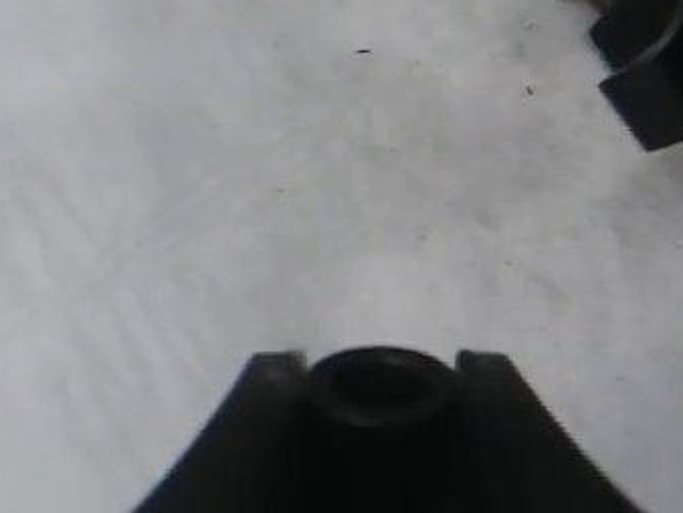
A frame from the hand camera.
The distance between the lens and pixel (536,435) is 9 cm.
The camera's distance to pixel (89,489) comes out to 30 cm.
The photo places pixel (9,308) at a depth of 31 cm.
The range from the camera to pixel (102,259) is 31 cm.
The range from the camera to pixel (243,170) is 31 cm.
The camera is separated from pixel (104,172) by 31 cm.
